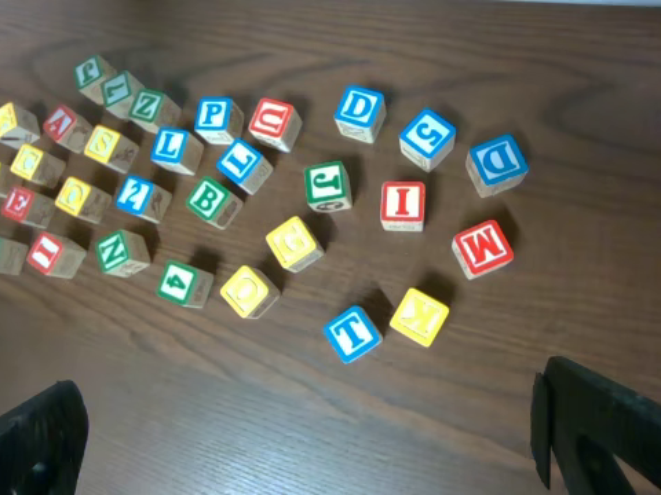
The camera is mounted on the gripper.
What is the distance that the fingertips are from the yellow cube at pixel [296, 248]?
A) 9.1 cm
B) 24.1 cm
C) 14.8 cm
D) 5.5 cm
B) 24.1 cm
